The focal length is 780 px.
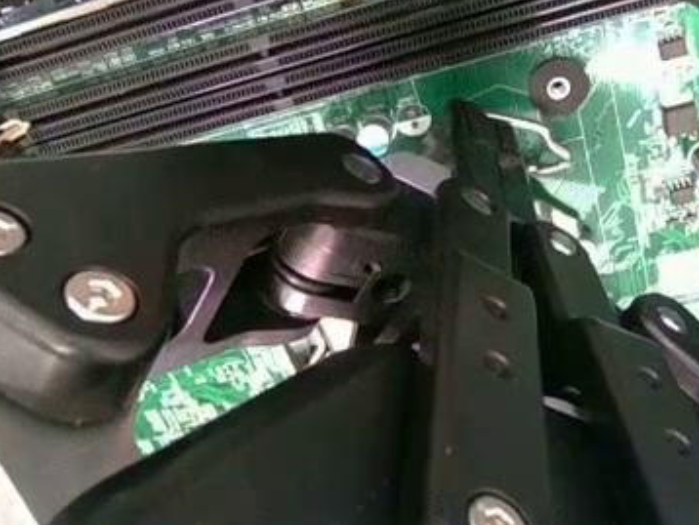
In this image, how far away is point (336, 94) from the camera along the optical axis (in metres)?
0.152

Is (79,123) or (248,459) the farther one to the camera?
(79,123)

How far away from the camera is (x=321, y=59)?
0.478 ft

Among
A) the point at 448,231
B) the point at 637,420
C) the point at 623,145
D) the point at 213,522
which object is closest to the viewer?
the point at 213,522

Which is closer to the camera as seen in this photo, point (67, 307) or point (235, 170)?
point (67, 307)

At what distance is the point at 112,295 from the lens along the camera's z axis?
76 mm

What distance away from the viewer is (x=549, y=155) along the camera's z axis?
0.519 ft

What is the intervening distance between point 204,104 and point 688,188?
0.102m

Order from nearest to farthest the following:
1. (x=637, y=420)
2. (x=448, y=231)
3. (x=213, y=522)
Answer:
(x=213, y=522) < (x=637, y=420) < (x=448, y=231)

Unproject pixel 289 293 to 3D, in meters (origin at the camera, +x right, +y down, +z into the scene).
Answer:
(-0.009, 0.005, 0.119)

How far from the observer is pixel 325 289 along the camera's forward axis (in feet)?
0.392

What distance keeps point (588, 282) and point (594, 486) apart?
40 mm

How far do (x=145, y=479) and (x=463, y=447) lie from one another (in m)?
0.028

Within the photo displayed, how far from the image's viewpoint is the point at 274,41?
14.3cm

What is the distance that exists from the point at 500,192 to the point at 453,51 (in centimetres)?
3.4

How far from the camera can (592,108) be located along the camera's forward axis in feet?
0.498

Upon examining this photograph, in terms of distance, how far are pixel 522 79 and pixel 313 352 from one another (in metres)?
0.080

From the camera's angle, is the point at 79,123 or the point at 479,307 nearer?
the point at 479,307

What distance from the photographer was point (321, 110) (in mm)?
158

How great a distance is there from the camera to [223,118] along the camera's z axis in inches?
6.02

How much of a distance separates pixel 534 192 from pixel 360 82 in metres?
0.044

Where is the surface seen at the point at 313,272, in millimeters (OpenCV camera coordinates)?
(-5, 1, 117)

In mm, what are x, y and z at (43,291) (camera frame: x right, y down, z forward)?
(-28, 3, 73)
